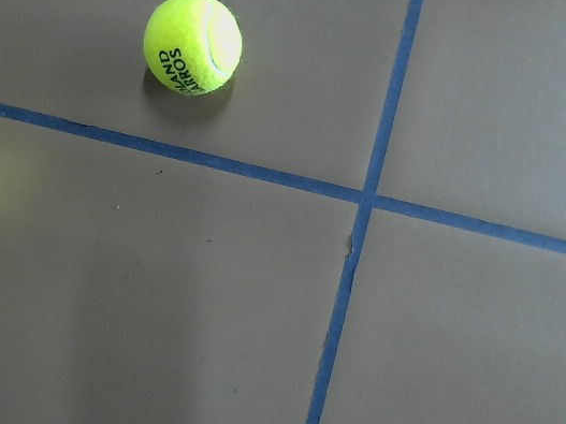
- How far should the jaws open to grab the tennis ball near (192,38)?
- about 6.6 centimeters
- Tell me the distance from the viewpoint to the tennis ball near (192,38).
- about 31.8 centimeters
